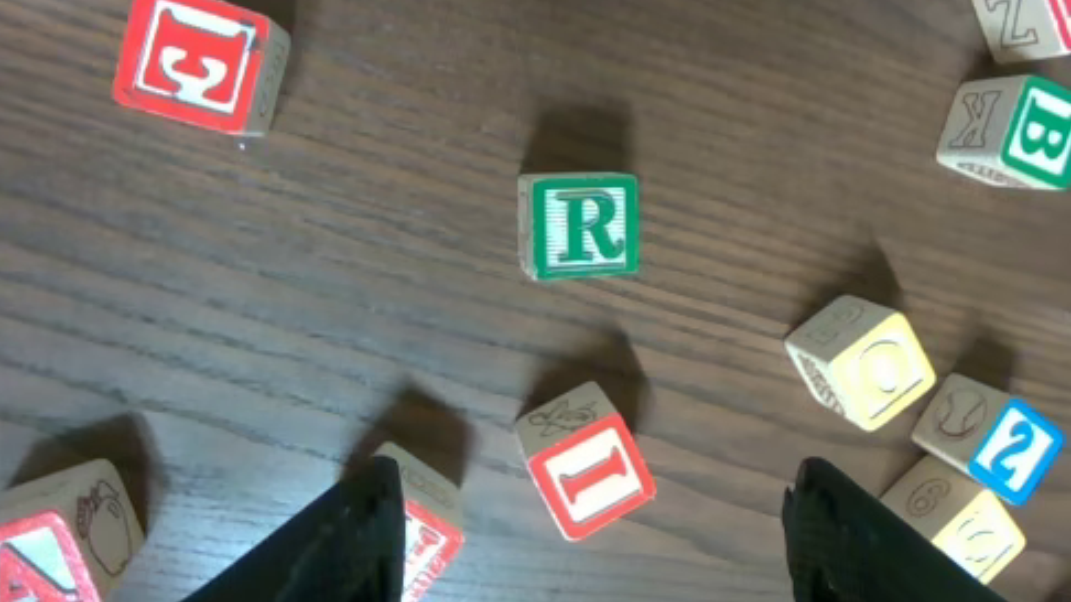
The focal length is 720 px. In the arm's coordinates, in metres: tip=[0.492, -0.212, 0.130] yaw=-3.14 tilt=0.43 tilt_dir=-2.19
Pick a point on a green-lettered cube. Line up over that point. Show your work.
Green-lettered cube: pixel (578, 208)
Going straight down, the gripper lands at: (476, 307)
Offset right in the image ≈ 0.024 m
Offset up in the image ≈ 0.033 m
Image right, in the arm's axes = (cos(yaw), sin(yaw)) = (cos(-3.14), sin(-3.14)) = (-1.000, -0.002)
Image up, in the arm's axes = (-sin(yaw), cos(yaw)) = (0.002, -1.000)
Move = offset right * image right + offset up * image up = 0.024 * (-1.000, -0.002) + 0.033 * (0.002, -1.000) = (-0.024, -0.033) m
New position = tip + move = (0.492, -0.212) + (-0.024, -0.033) = (0.468, -0.245) m
Length of the move = sqrt((-0.024)^2 + (-0.033)^2) = 0.041 m
Already lined up (within 0.02 m)? 0.041 >= 0.02, so no
